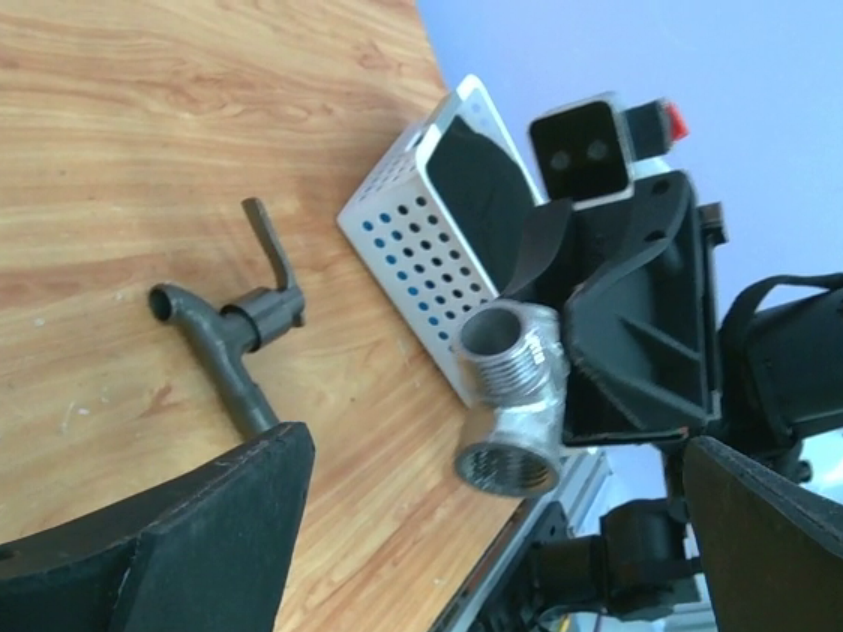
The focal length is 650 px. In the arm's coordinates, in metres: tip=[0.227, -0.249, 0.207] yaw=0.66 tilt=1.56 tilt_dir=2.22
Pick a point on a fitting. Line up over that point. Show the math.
Fitting: pixel (510, 394)
Spot straight below the gripper: (495, 447)
Error right in the picture ≈ -0.009 m (measured in the arm's xy plane; from this camera angle, the point appears right of the landing spot)
Error up in the picture ≈ 0.007 m
Picture right, in the arm's axes = (cos(yaw), sin(yaw)) = (cos(0.66), sin(0.66)) = (0.790, 0.613)
Picture up, in the arm's axes = (-sin(yaw), cos(yaw)) = (-0.613, 0.790)
Move = error right × picture right + error up × picture up = -0.009 × (0.790, 0.613) + 0.007 × (-0.613, 0.790) = (-0.011, 0.000) m
New position = tip + move = (0.227, -0.249) + (-0.011, 0.000) = (0.216, -0.249) m
Length of the move = √((-0.011)² + 0.000²) = 0.011 m
Already lined up (within 0.02 m)? 0.011 < 0.02, so yes
